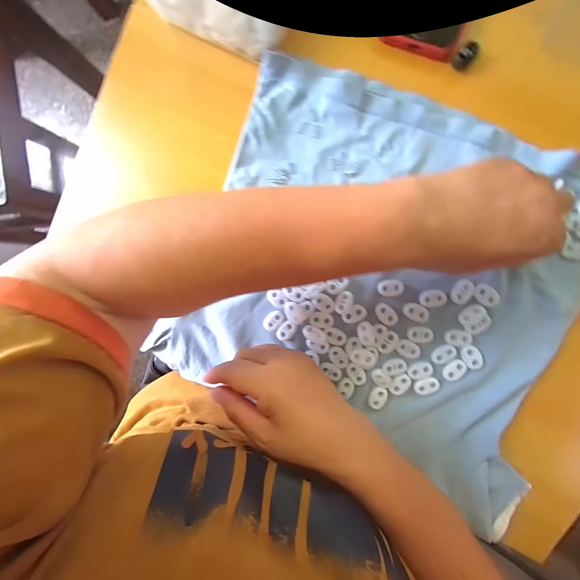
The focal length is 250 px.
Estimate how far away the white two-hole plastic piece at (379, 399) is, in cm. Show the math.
Edges: (378, 386), (378, 410)
Actual span ≈ 2.2 cm
Span in the image = 410 - 386 = 24 px
Depth = focal length × actual span / span in the image = 250 × 2.2 / 24 = 22.9 cm
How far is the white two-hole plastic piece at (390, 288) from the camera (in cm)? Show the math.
Edges: (376, 289), (404, 287)
Actual span ≈ 2.5 cm
Span in the image = √((404 - 376)² + (289 - 287)²) = 28 px
Depth = focal length × actual span / span in the image = 250 × 2.5 / 28 = 22.3 cm
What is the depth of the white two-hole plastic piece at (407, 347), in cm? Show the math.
Edges: (398, 344), (420, 353)
Actual span ≈ 2.2 cm
Span in the image = √((420 - 398)² + (353 - 344)²) = 24 px
Depth = focal length × actual span / span in the image = 250 × 2.2 / 24 = 22.9 cm
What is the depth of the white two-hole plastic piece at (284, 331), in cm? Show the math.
Edges: (291, 323), (280, 340)
Actual span ≈ 2.0 cm
Span in the image = √((291 - 280)² + (340 - 323)²) = 20 px
Depth = focal length × actual span / span in the image = 250 × 2.0 / 20 = 25.0 cm
